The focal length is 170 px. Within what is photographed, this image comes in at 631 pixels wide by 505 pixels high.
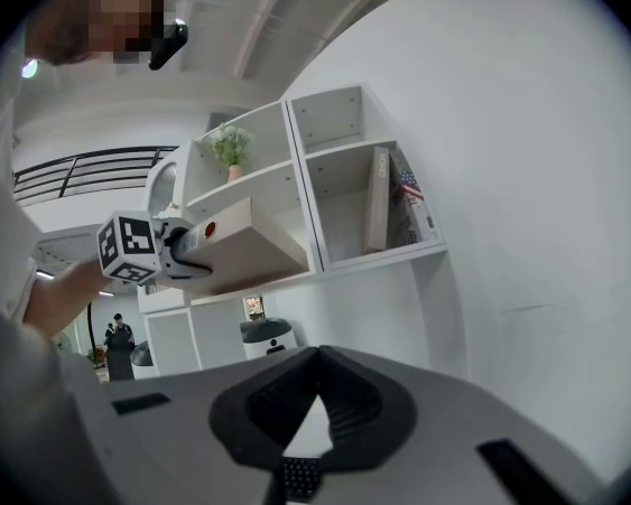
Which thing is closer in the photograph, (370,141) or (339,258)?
(370,141)

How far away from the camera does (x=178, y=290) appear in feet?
1.36

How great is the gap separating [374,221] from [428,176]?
0.658ft

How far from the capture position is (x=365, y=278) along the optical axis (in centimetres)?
75.8

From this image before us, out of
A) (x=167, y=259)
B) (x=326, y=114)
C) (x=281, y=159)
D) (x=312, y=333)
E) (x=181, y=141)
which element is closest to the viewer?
(x=167, y=259)

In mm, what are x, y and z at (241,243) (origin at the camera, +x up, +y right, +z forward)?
(15, -123, 271)

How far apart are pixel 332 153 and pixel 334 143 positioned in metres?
0.36

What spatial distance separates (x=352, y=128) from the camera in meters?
0.65

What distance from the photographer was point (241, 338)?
1.890 feet

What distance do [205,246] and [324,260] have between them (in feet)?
0.77

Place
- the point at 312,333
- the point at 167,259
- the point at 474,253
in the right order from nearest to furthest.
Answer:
the point at 167,259, the point at 474,253, the point at 312,333

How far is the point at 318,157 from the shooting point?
425 mm

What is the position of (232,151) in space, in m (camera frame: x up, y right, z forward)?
(0.367, -0.301, 0.533)

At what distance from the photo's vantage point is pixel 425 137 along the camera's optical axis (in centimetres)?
35.9

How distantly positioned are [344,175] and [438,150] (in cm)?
28.2

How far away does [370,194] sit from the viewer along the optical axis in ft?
1.38

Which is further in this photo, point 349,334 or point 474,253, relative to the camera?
point 349,334

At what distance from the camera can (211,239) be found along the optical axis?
26.1cm

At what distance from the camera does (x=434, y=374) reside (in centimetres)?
5.7

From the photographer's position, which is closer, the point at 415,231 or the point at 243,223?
the point at 243,223

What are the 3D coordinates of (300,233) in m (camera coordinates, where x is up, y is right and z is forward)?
(0.072, -0.055, 0.635)

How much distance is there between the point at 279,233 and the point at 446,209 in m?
0.38

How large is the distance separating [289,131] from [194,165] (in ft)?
1.33
